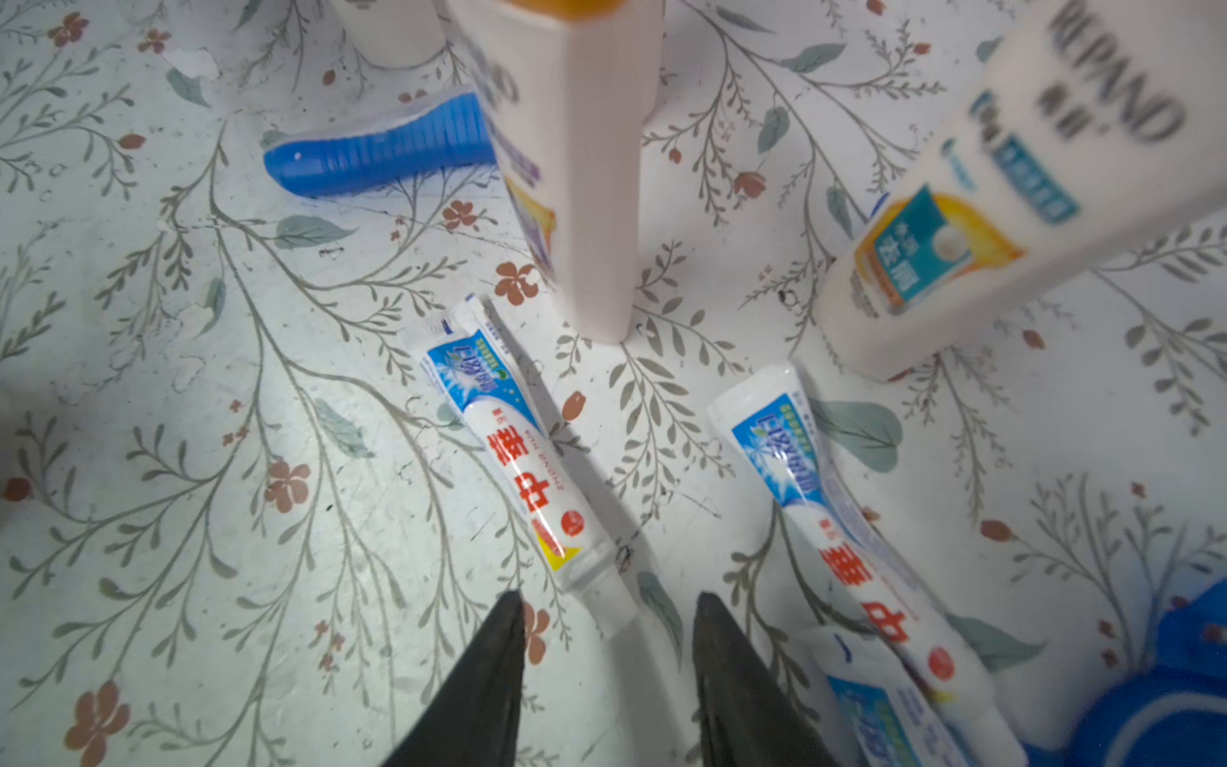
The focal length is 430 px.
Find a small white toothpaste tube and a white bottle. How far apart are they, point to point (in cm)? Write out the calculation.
Small white toothpaste tube: pixel (457, 347), depth ≈ 14.1 cm
White bottle: pixel (1080, 153), depth ≈ 6.4 cm
Difference in the image plane ≈ 12.2 cm
Depth difference = 14.1 - 6.4 = 7.7 cm
Total distance = sqrt(difference in the image plane^2 + depth difference^2) = sqrt(12.2^2 + 7.7^2) = 14.4 cm
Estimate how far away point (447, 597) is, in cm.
12.7
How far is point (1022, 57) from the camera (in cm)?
6.8
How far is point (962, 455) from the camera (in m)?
0.132
